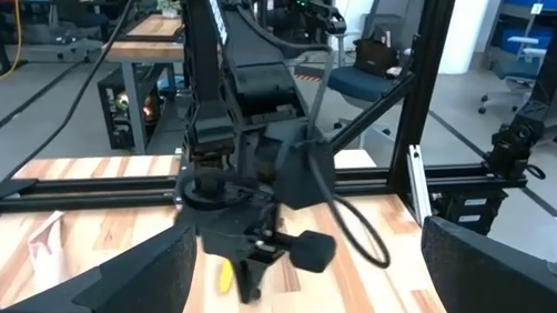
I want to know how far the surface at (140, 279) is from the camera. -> 7 centimeters
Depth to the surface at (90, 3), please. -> 349 centimeters
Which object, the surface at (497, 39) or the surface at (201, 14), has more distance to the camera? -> the surface at (497, 39)
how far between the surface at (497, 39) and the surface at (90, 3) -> 470 centimeters
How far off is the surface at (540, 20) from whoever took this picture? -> 419 centimeters
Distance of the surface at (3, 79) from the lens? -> 364 centimeters
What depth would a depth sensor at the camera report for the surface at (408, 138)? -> 65 centimeters
